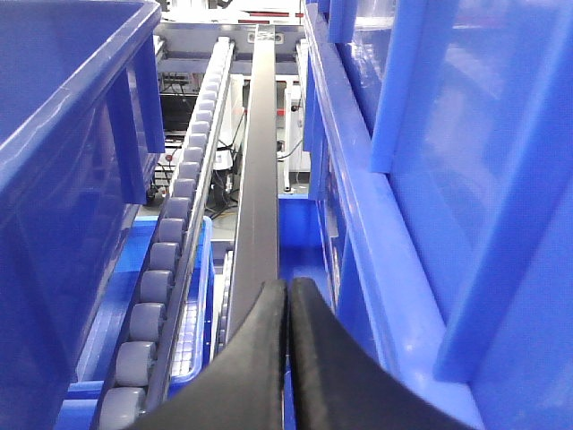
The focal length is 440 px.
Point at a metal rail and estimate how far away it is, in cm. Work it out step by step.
Location: (260, 161)
Edge pixels: (240, 183), (277, 186)
Apparent size = sqrt((277 - 240)^2 + (186 - 183)^2) = 37 px
Real size ≈ 3.9 cm
Distance from the camera = focal length * real size / apparent size = 440 * 3.9 / 37 = 46.4 cm
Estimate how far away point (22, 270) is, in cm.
22.1
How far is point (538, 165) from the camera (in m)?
0.11
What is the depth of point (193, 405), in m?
0.06
